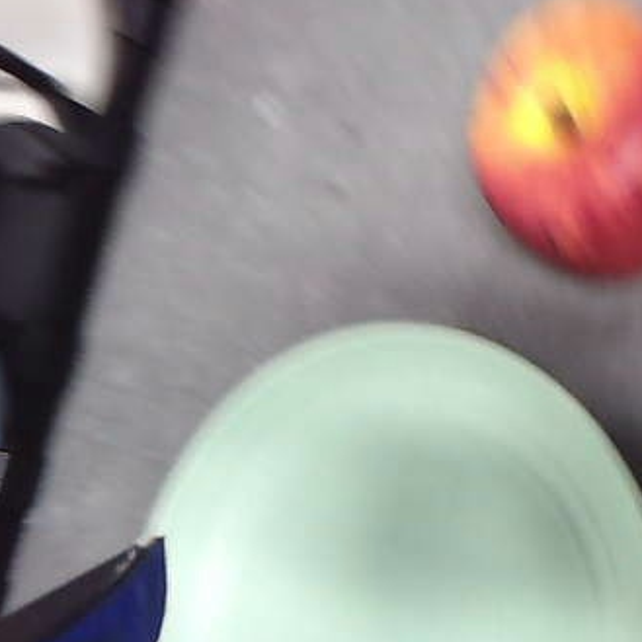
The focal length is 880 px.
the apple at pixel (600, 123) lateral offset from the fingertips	4.3 cm to the right
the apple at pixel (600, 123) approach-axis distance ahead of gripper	13.9 cm
